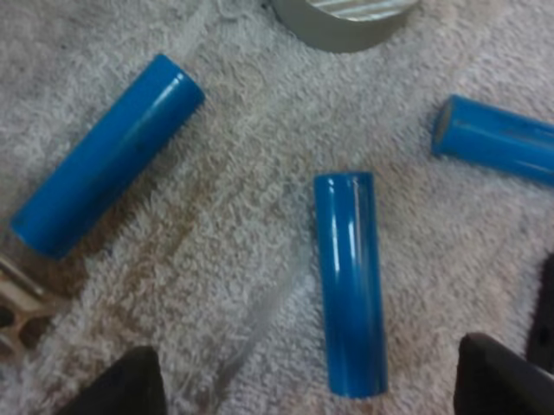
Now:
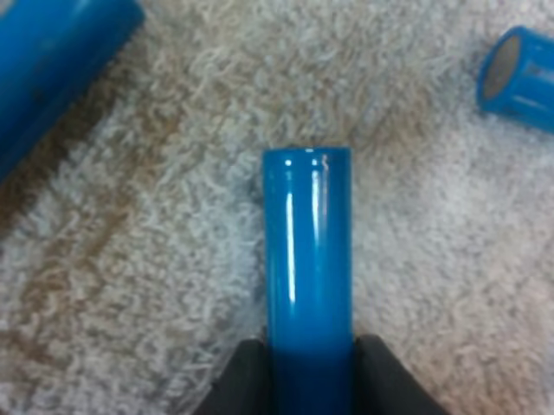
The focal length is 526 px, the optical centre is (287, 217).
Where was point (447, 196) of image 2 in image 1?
[416, 213]
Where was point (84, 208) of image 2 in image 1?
[165, 221]
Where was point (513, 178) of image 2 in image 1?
[464, 200]
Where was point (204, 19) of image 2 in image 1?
[242, 99]
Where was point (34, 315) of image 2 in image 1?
[130, 294]
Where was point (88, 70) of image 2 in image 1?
[171, 132]
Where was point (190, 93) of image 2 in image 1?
[233, 145]
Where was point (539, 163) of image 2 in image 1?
[483, 189]
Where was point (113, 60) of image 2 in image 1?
[184, 125]
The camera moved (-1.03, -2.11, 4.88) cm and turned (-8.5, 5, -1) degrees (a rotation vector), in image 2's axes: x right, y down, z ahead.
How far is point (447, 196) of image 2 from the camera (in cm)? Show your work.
Match in image 1: (416, 213)
Lens distortion: small
Without the rotation = (416, 213) rotated by (8.5, -5, 1) degrees = (370, 137)
Parallax in x = 370 − 447 = -77 px
Pixels from centre = 370 − 287 = 83 px
Depth = (focal length × move right − pixels from centre × move ahead) / parallax = (526 × (-1.03) − 83 × 4.88) / (-77) = (-541.78 − 405.04) / (-77) = -946.82 / (-77) = 12.3 cm
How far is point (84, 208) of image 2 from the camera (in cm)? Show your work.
Match in image 1: (165, 221)
Lens distortion: small
Without the rotation = (165, 221) rotated by (8.5, -5, 1) degrees = (115, 139)
Parallax in y = 139 − 208 = -69 px
Pixels from centre = 139 − 217 = -78 px
Depth = (focal length × move down − pixels from centre × move ahead) / parallax = (526 × (-2.11) − (-78) × 4.88) / (-69) = (-1109.86 − (-380.64)) / (-69) = -729.22 / (-69) = 10.6 cm
